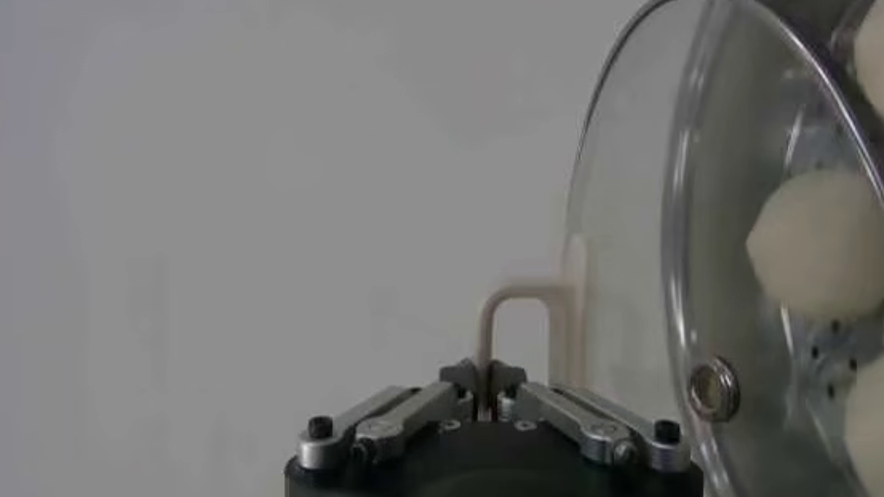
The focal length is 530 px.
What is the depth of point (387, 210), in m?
0.554
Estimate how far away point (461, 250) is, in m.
0.554
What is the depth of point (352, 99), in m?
0.554
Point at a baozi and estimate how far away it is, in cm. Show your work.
Pixel: (824, 243)
Edges: (795, 177), (847, 319)
Span in the image = sqrt((847 - 795)^2 + (319 - 177)^2) = 151 px
True span: about 7.2 cm
Depth = focal length * true span / span in the image = 530 * 7.2 / 151 = 25.3 cm
